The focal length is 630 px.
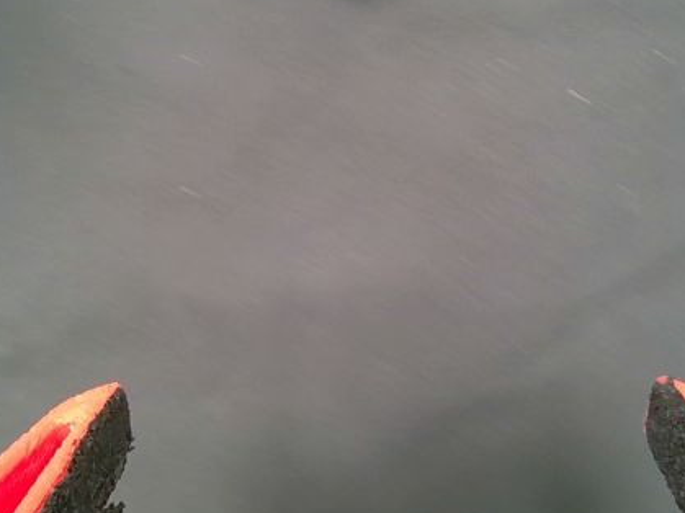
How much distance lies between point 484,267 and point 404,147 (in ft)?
0.14

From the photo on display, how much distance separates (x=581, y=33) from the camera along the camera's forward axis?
0.19 m

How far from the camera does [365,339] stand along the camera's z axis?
18.8 centimetres

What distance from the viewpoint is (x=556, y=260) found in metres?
0.18

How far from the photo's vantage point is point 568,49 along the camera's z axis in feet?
0.61

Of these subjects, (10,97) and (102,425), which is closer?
(102,425)

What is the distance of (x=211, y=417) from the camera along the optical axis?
0.19 meters

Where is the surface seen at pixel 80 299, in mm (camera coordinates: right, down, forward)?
(-82, 14, 196)

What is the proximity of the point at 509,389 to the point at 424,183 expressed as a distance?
0.214 ft

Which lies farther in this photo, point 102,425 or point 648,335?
point 648,335

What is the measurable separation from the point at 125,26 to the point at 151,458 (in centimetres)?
13.6

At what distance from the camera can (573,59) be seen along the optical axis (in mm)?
186

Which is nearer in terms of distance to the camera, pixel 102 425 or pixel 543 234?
pixel 102 425

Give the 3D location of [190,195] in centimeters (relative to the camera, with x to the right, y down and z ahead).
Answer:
(-4.7, -1.9, 19.4)

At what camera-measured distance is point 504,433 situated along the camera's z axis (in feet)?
0.60

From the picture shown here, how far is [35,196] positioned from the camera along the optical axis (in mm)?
198

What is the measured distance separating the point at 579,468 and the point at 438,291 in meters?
0.07

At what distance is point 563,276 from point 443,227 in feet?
0.12

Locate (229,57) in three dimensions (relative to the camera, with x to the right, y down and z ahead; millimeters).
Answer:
(-35, -62, 195)

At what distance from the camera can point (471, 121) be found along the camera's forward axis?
0.19 meters

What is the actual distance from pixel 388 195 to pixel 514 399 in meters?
0.07
